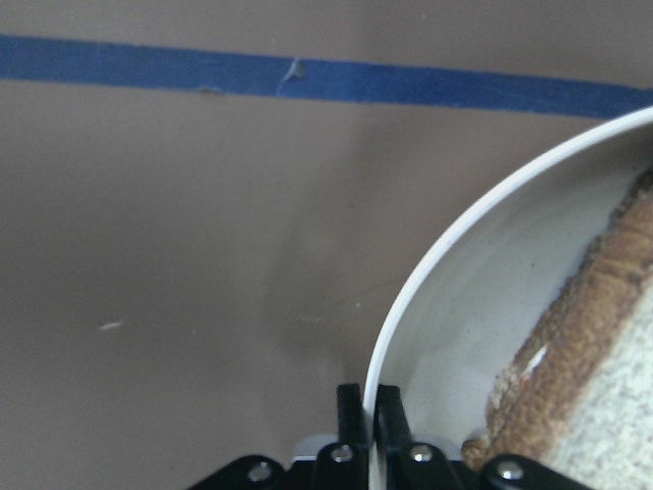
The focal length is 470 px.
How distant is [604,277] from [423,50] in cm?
9.2

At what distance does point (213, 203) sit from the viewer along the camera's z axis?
0.430 ft

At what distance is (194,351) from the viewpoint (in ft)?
0.487

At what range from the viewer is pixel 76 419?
15.1cm

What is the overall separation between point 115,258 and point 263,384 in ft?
0.204

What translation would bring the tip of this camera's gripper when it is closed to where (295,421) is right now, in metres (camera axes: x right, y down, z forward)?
(-0.024, 0.004, 0.006)

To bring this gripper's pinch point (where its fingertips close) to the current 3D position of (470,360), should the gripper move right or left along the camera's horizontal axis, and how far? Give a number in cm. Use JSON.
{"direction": "right", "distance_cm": 3.8}

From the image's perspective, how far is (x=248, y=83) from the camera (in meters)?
0.120

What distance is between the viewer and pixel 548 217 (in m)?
0.152

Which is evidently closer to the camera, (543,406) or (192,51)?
(192,51)

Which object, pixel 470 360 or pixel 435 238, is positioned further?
pixel 470 360

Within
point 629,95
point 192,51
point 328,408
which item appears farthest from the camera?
point 328,408

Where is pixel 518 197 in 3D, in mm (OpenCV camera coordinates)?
(59, -15, 147)

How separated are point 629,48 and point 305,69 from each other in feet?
0.301

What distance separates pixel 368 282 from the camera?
14.9 centimetres

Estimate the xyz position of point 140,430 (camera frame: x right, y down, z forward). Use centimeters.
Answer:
(-6.3, 6.1, 15.7)

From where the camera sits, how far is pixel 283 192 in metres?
0.133

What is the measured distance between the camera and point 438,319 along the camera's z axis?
16.3 cm

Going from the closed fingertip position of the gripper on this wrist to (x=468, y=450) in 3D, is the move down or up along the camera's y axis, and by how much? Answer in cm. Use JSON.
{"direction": "down", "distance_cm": 1.9}

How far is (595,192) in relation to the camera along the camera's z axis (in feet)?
0.492

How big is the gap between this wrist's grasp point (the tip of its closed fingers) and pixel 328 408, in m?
0.014

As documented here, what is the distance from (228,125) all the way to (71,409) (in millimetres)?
104

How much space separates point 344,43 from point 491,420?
0.459ft

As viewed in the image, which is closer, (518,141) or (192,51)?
(192,51)

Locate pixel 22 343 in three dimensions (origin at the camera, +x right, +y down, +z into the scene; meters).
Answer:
(-0.090, 0.028, 0.138)

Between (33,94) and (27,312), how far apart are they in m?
0.061

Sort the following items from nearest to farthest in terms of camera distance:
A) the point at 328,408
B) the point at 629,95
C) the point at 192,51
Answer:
the point at 192,51, the point at 629,95, the point at 328,408
